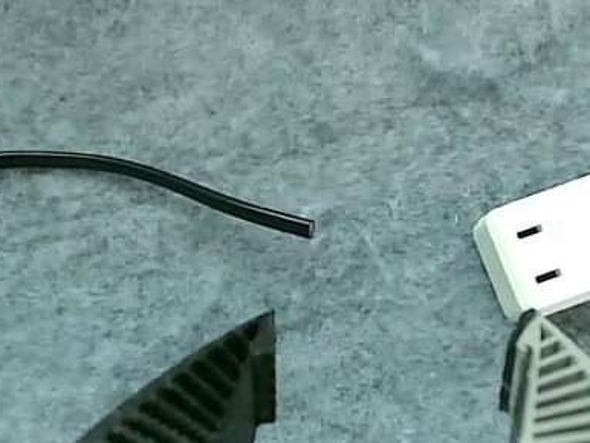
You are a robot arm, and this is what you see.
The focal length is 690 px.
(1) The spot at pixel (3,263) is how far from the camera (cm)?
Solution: About 19.8 cm.
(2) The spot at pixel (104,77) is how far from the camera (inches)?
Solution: I'd estimate 8.1 in.
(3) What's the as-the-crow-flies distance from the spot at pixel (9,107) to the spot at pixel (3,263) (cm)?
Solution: 4.6 cm or so.
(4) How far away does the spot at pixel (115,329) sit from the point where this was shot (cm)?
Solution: About 19.1 cm.
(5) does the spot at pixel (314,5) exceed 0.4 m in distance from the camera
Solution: No
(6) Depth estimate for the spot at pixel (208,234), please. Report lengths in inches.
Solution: I'd estimate 7.6 in.
